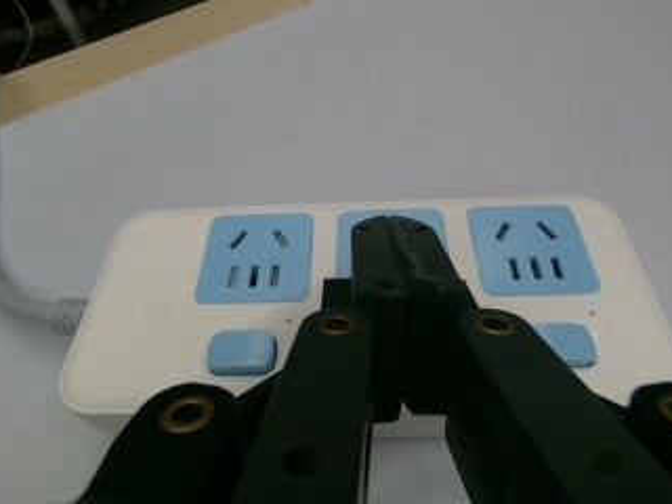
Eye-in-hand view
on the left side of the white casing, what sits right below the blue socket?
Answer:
a blue button is below the socket on the left side.
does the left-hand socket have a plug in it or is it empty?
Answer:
the left-hand socket is empty.
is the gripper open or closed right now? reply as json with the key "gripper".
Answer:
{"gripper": "closed"}
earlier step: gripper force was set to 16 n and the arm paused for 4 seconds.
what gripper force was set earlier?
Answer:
the gripper force was set to 16 n.
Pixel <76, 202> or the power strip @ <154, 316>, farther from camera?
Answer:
My answer is pixel <76, 202>.
